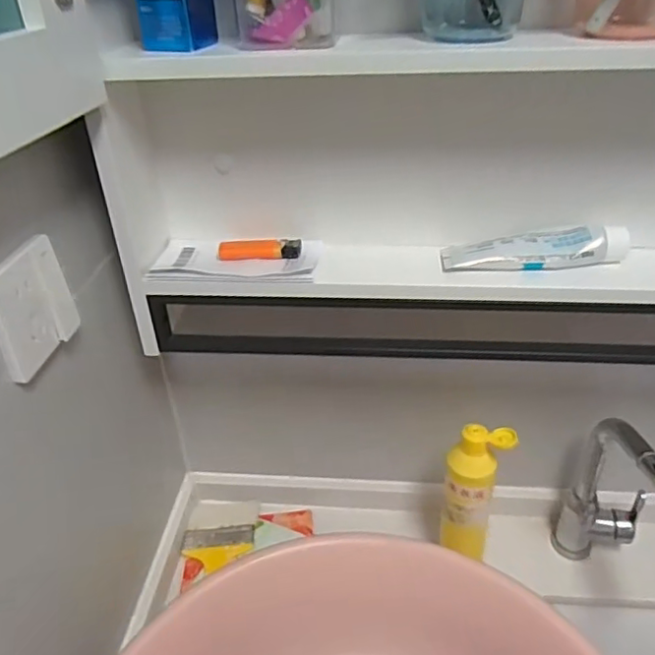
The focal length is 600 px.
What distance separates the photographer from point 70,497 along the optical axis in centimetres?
54.0

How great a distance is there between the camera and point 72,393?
1.748ft

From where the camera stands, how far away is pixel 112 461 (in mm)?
628

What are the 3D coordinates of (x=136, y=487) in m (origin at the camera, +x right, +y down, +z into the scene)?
(-0.224, 0.187, 0.700)

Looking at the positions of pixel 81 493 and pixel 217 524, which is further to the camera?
pixel 217 524

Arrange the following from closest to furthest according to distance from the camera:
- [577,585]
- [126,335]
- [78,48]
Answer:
[78,48], [126,335], [577,585]

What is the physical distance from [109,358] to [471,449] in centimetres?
38.6

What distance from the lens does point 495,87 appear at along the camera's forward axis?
762 millimetres

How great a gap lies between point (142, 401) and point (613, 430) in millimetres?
528

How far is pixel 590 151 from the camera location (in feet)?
2.48

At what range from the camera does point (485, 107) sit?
2.564 feet

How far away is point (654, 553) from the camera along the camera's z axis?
0.75 metres

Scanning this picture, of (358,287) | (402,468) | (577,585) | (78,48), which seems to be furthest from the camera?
(402,468)

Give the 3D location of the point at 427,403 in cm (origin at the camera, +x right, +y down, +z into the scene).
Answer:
(14.2, 10.9, 85.2)

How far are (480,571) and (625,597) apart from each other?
32.0 centimetres

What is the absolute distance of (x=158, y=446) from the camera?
758mm

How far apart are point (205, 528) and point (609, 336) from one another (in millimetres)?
584

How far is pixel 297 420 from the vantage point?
855mm

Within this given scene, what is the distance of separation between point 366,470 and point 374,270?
0.39 metres

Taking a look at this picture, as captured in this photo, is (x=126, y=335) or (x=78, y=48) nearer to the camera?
(x=78, y=48)

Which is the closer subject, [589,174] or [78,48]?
[78,48]

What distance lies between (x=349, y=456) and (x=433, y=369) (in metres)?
0.17

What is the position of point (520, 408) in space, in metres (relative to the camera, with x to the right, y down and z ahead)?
(0.261, 0.109, 0.807)
